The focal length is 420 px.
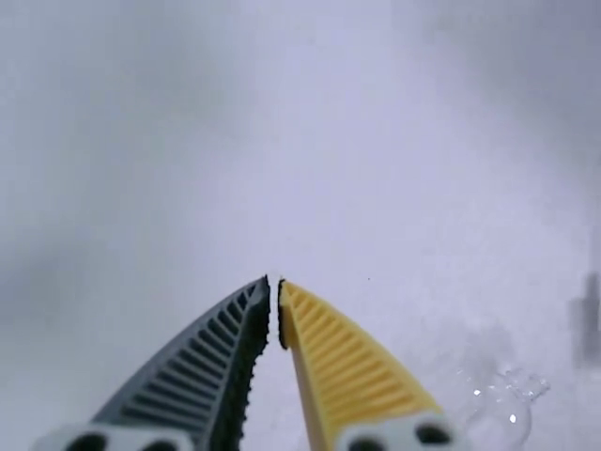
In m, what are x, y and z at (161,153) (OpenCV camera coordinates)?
(-0.088, -0.046, 0.265)

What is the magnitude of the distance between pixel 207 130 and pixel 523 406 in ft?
0.817

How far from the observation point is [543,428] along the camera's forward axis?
24.0 centimetres

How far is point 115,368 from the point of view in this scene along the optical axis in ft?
0.801

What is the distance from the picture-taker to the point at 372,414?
0.084m

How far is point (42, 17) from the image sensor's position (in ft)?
0.918

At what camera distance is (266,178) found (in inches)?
10.35

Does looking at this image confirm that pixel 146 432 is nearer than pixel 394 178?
Yes

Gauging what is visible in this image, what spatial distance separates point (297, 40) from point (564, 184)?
0.628 ft

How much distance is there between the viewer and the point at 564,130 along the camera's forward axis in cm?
26.8

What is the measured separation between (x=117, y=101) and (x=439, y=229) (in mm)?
218

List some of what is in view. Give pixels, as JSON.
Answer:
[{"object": "clear bottle", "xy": [502, 399]}]

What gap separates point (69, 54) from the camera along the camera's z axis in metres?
0.275

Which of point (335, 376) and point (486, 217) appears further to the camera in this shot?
point (486, 217)

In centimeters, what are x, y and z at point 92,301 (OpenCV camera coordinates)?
(-12.3, 4.4, 25.0)

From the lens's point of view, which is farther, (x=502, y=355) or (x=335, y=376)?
(x=502, y=355)

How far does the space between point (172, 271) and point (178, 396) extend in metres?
0.175

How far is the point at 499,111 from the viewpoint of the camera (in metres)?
0.270
